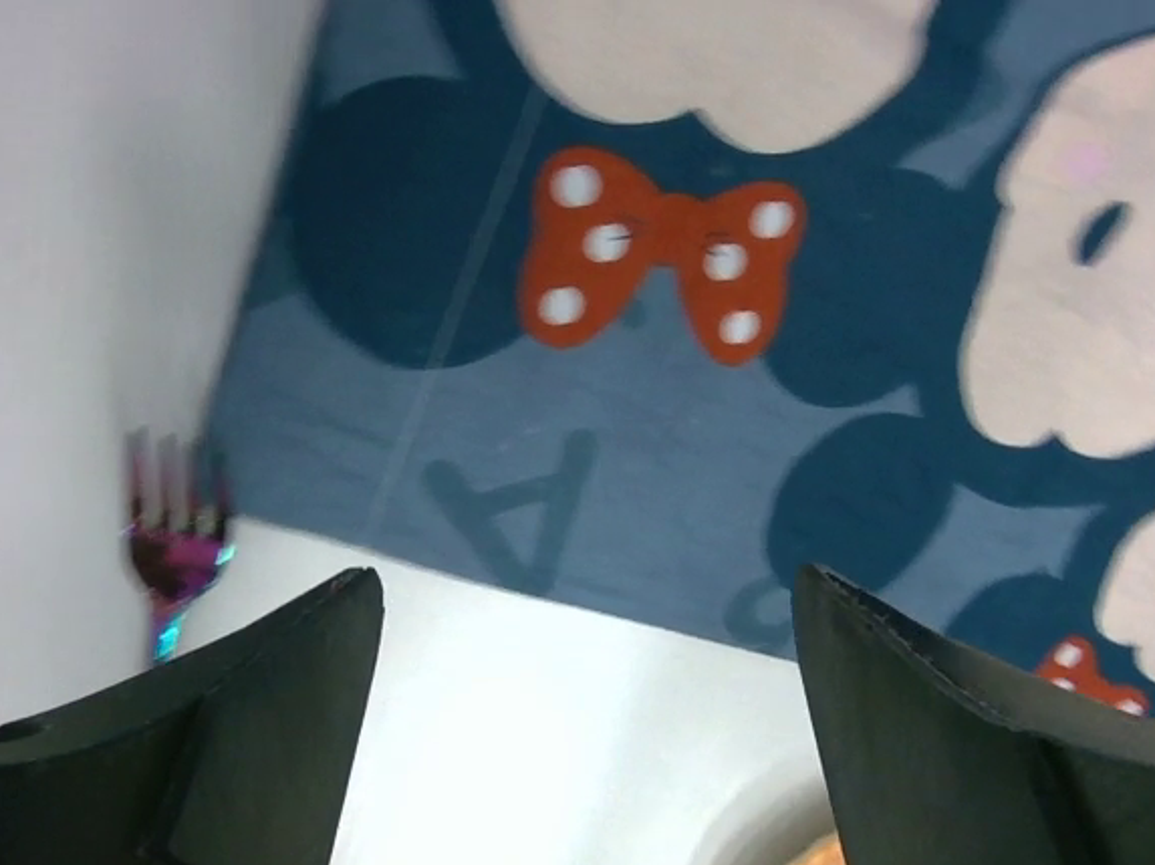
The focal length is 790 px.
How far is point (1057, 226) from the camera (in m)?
0.234
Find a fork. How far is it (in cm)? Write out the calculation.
Pixel: (180, 549)
Edges: (130, 548), (231, 543)
Span in pixels = √((231 - 130)² + (548 - 543)²) = 101 px
Physical span ≈ 2.6 cm
Distance = focal length · physical span / span in pixels = 790 · 2.6 / 101 = 20.3 cm
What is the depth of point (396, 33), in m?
0.175
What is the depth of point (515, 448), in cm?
22.8
